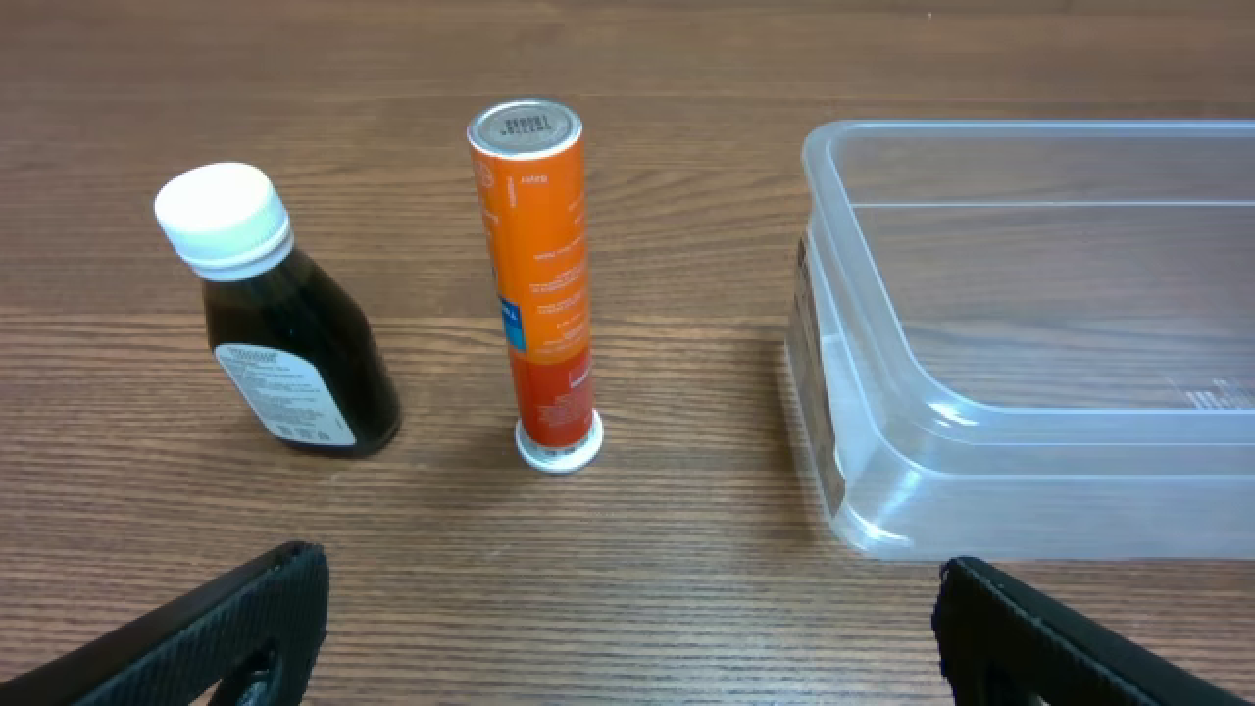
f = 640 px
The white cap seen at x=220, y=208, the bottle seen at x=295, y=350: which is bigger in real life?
the bottle

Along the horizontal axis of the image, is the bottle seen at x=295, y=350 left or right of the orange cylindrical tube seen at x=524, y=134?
left

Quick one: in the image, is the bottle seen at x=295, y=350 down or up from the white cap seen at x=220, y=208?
down

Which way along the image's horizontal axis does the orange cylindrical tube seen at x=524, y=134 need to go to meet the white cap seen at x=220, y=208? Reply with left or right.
left

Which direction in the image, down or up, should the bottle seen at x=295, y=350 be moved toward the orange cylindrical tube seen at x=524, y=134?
up

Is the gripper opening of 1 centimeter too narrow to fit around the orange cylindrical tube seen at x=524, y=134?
yes

